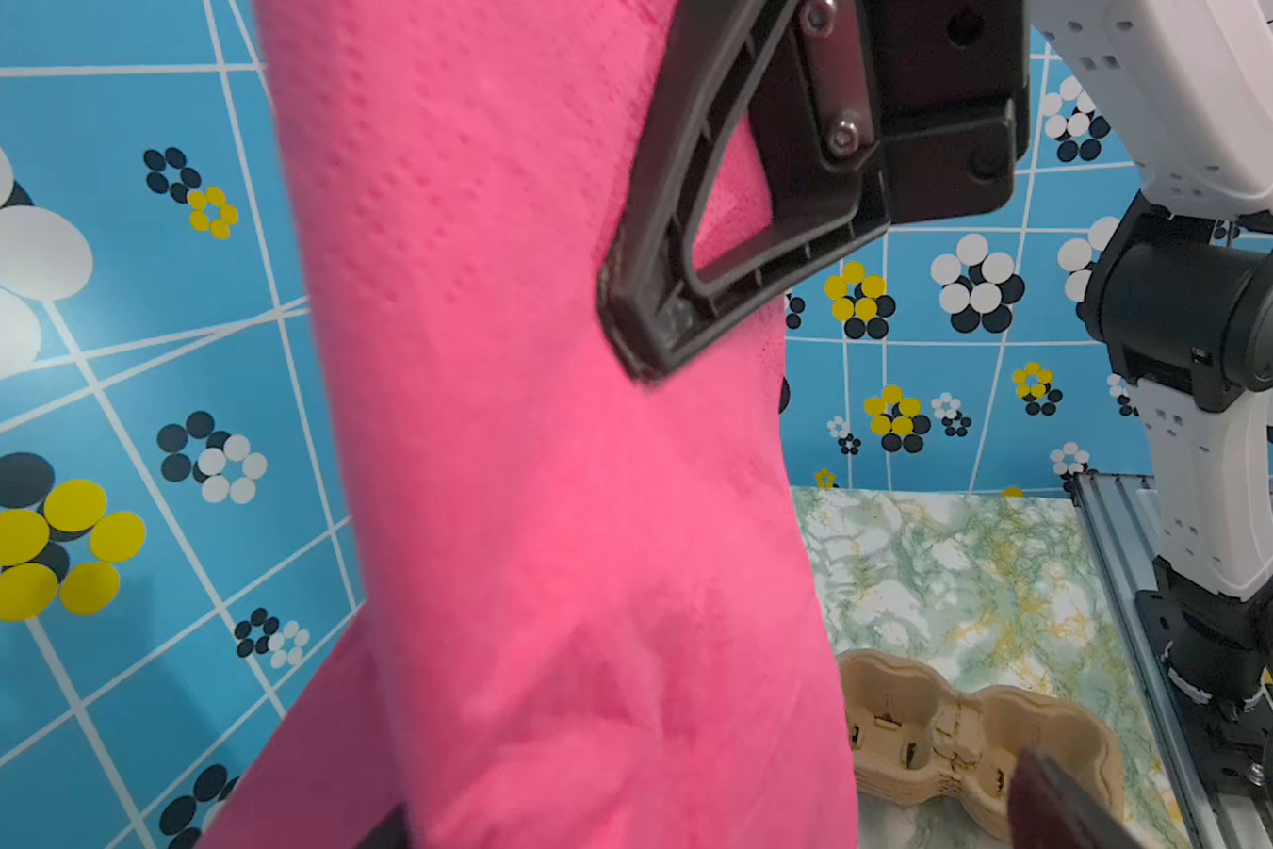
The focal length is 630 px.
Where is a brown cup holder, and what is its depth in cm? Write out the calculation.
Position in the image: (938, 743)
Edge pixels: (963, 805), (994, 686)
Size in pixels = √((994 − 963)² + (805 − 686)²) = 123 px
Real size ≈ 8.9 cm
Distance = focal length × real size ÷ size in pixels = 630 × 8.9 ÷ 123 = 45.6 cm
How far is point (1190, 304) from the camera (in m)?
0.323
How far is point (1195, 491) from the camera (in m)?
0.406
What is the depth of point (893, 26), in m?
0.126
